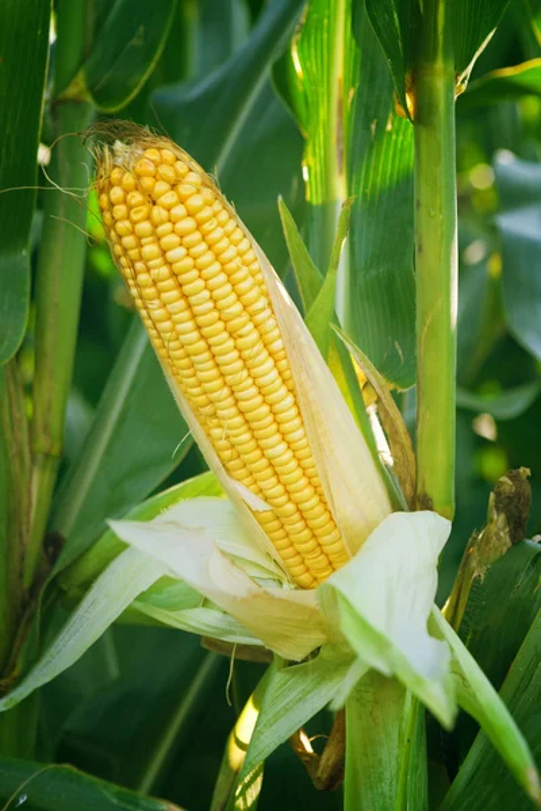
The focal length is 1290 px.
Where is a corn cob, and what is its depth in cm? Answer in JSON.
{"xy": [219, 335], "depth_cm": 49.1}
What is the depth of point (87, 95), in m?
0.620
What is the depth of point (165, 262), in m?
0.479
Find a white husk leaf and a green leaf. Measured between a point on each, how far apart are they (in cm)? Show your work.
White husk leaf: at (330, 427), depth ≈ 50.5 cm
Green leaf: at (382, 222), depth ≈ 62.0 cm
Offset across the image ≈ 10.1 cm
Depth offset = 62.0 - 50.5 = 11.5 cm
Straight-line distance = √(offset across the image² + depth offset²) = √(10.1² + 11.5²) = 15.3 cm
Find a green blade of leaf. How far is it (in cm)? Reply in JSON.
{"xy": [121, 449], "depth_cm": 65.0}
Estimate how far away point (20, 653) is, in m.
0.595
